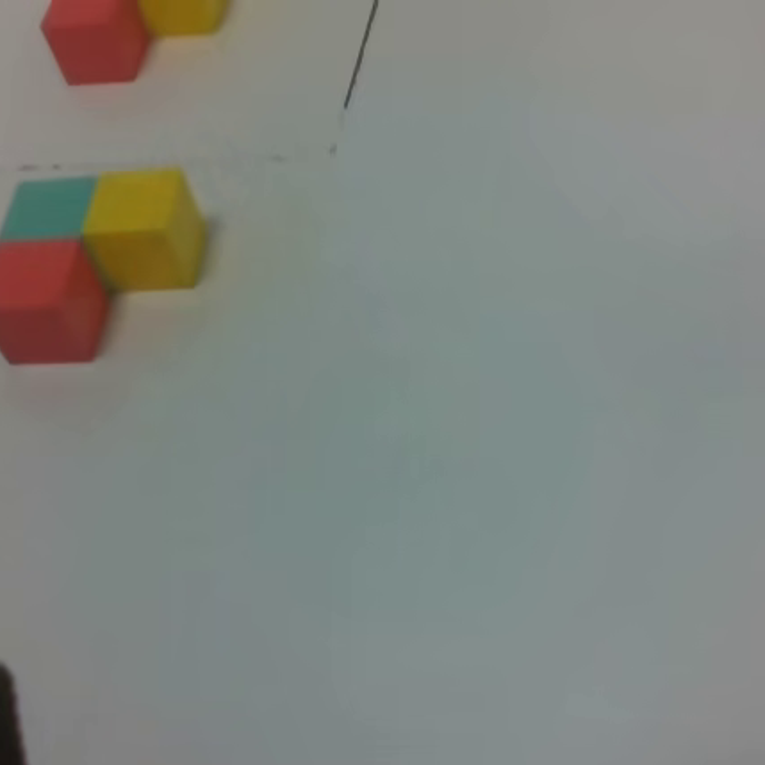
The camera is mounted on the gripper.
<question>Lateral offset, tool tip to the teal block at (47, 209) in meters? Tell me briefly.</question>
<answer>From here, 0.139 metres to the left.</answer>
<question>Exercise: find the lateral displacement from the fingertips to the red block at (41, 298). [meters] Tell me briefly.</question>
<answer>Just about 0.133 metres to the left.</answer>
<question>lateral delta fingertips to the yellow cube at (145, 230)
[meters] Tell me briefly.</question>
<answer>About 0.091 metres to the left, I think.</answer>
